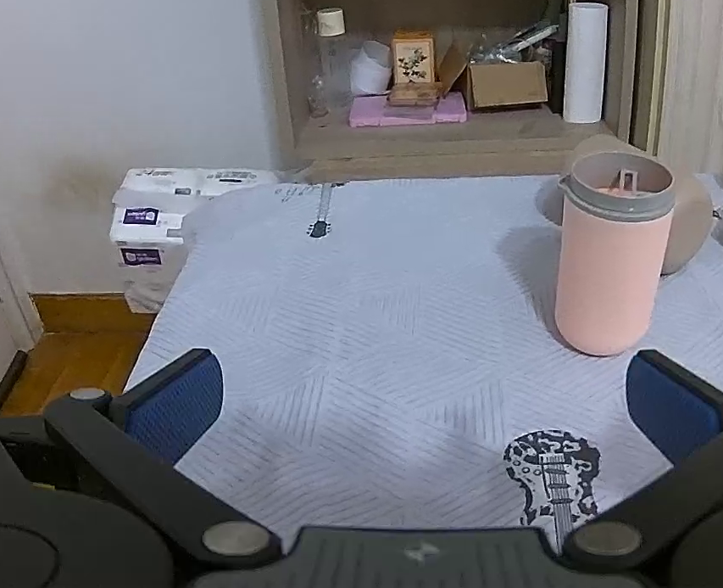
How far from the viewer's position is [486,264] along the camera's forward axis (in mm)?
459

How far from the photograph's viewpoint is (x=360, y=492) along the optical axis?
0.307 m

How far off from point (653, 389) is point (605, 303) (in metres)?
0.226

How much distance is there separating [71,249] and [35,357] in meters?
0.320

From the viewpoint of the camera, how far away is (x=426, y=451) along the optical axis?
0.325 metres

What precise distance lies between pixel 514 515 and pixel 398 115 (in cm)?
73.3

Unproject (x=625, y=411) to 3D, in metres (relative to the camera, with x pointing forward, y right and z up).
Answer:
(0.329, 0.145, -0.070)

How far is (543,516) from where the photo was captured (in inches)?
11.11

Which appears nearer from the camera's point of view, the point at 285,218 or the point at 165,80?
the point at 285,218

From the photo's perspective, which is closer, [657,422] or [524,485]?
[657,422]

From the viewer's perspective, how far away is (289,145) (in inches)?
34.55

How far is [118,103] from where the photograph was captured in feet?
3.939

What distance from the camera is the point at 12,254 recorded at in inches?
56.21

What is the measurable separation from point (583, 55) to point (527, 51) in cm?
14.0

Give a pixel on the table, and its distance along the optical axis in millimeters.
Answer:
[376, 329], 411 millimeters

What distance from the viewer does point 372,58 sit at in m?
0.977

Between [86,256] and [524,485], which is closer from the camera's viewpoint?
[524,485]

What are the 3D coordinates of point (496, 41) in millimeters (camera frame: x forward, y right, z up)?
(1002, 228, 430)
